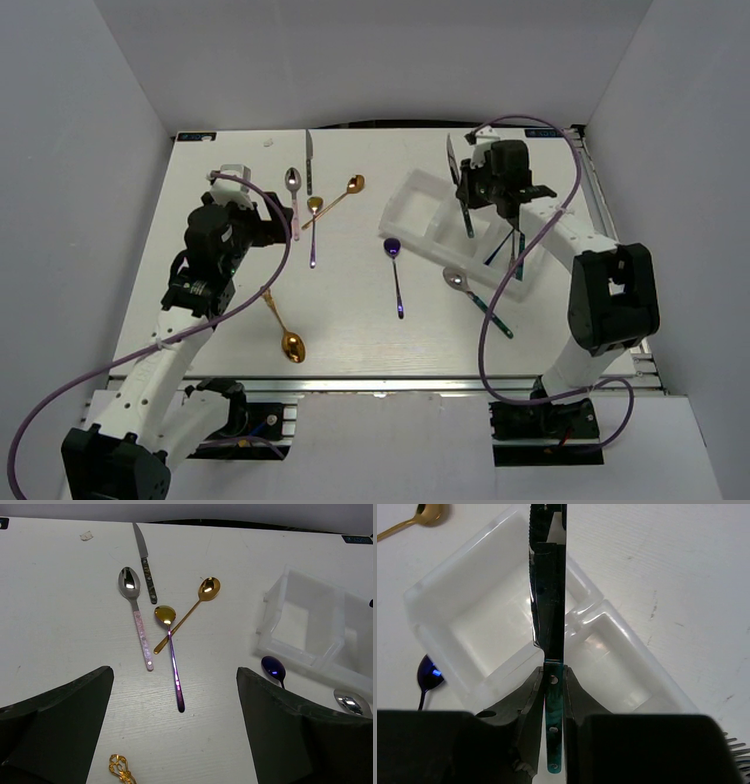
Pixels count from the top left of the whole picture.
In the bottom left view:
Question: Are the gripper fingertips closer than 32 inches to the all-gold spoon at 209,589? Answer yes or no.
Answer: Yes

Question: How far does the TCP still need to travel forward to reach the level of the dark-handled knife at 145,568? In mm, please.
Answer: 348

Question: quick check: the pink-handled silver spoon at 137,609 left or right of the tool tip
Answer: left

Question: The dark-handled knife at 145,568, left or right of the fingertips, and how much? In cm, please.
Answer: left by 7.3

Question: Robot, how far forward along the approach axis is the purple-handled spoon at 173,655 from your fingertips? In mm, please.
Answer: 163

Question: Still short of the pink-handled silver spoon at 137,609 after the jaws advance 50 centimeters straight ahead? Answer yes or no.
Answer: No

